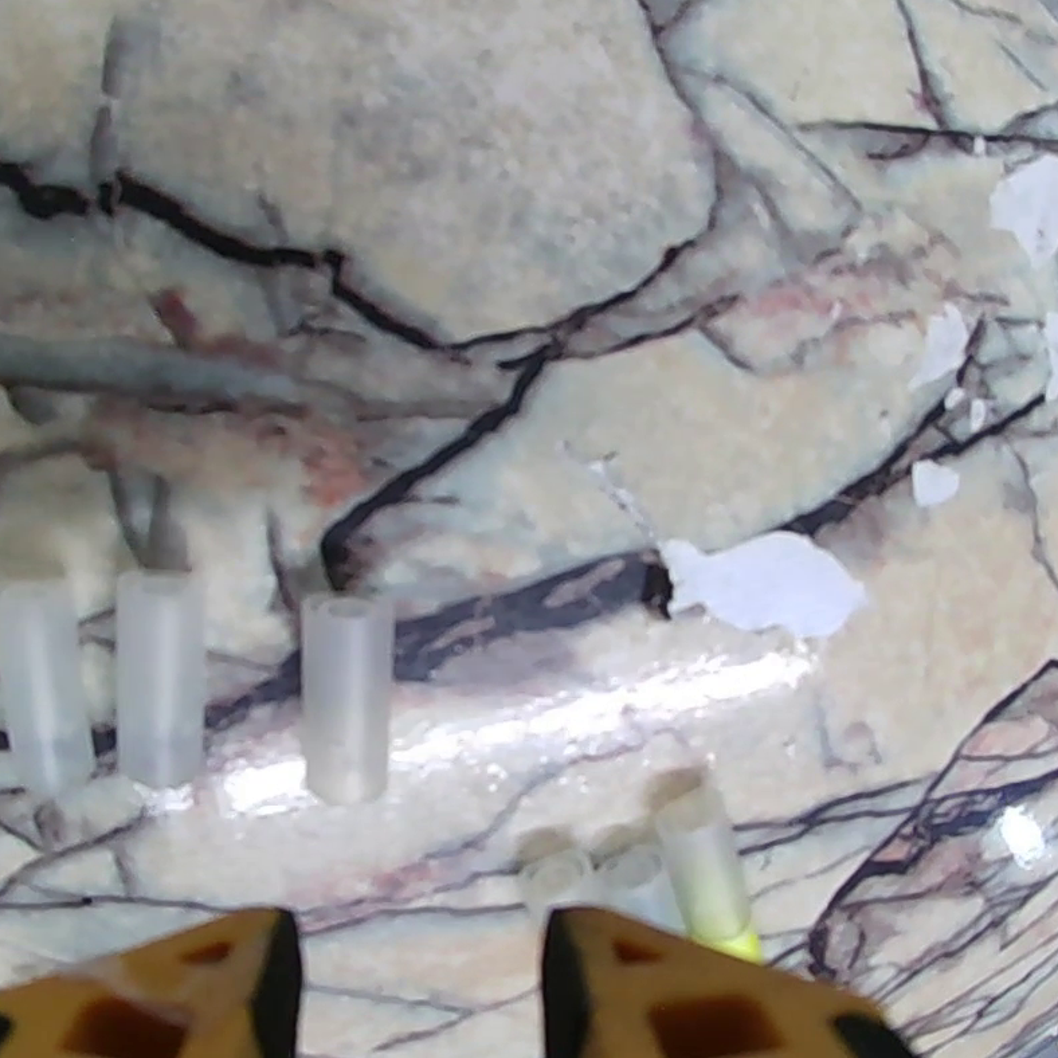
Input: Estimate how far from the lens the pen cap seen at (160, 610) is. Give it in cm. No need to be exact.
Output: ~15 centimetres
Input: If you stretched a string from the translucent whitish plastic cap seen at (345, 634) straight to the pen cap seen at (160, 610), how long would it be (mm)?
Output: ~32 millimetres
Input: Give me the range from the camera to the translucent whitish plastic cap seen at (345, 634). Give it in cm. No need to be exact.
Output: ~14 centimetres
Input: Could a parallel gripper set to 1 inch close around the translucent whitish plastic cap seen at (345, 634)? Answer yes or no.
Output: yes
